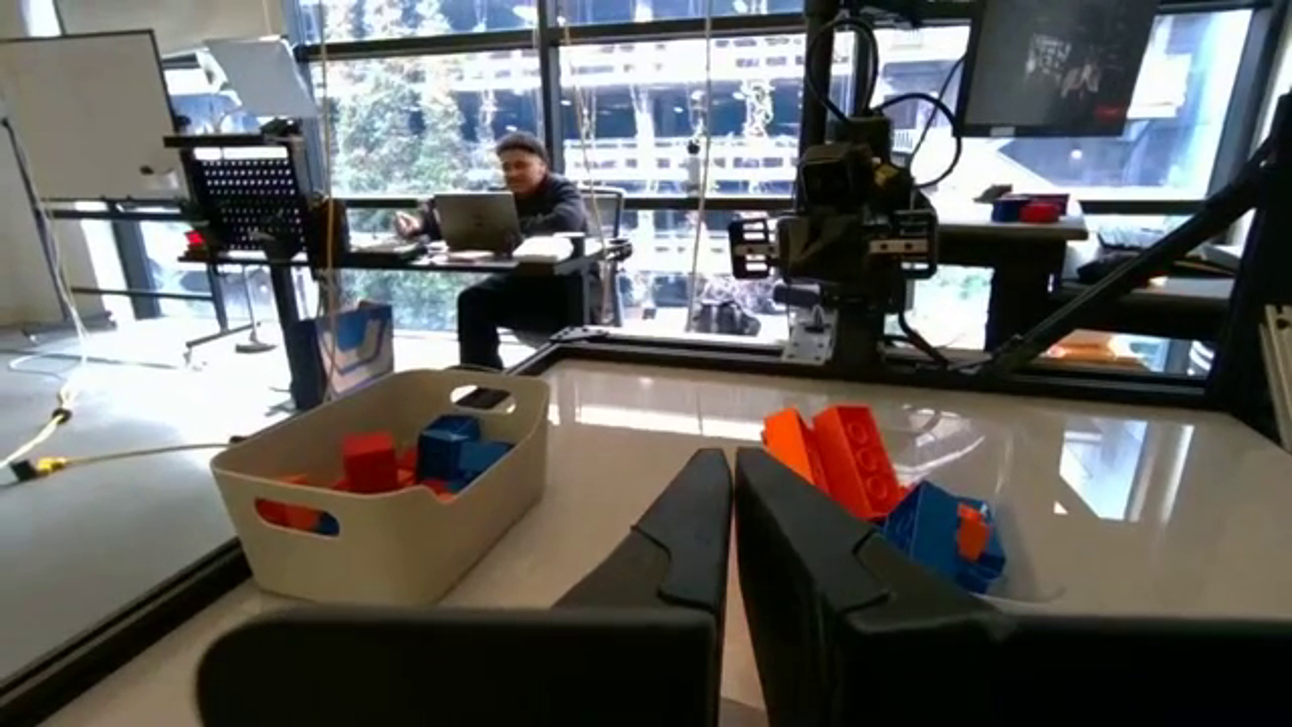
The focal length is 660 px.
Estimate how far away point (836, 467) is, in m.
0.351
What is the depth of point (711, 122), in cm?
303.4
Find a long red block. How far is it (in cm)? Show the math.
Location: (869, 491)
Opposite edges: (833, 409), (877, 517)
Size in the image = √((877 - 833)² + (517 - 409)²) = 117 px
Physical size ≈ 6.1 cm
Distance from the camera = focal length × physical size / size in the image = 660 × 6.1 / 117 = 34.4 cm
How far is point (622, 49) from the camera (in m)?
3.061
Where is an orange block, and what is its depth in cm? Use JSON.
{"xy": [788, 435], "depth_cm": 34.6}
